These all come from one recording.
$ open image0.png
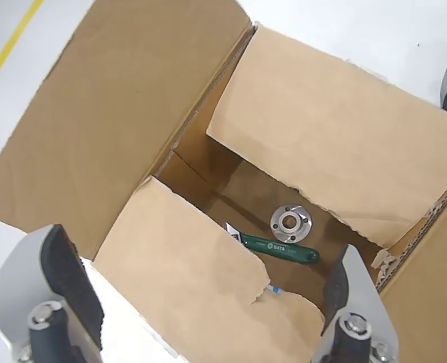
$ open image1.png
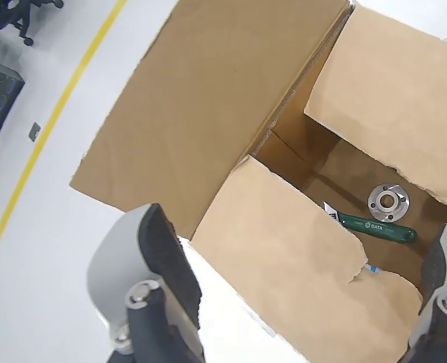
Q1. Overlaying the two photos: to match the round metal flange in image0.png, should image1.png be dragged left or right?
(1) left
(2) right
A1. 1

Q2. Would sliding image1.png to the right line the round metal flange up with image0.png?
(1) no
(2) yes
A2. 1

